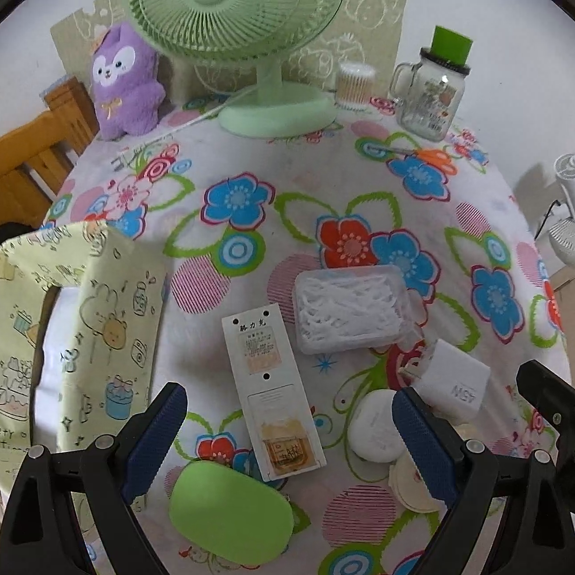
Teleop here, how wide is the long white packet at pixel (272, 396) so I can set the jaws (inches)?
About 1.7 in, judging by the image.
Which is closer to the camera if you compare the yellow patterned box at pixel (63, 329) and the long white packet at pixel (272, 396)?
The long white packet sits closer.
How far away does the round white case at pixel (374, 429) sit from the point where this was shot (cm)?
Maybe 17.0 cm.
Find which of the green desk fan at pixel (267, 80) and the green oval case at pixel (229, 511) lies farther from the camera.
The green desk fan is deeper.
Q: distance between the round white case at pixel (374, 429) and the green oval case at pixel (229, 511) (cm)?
It's about 11.8 cm.
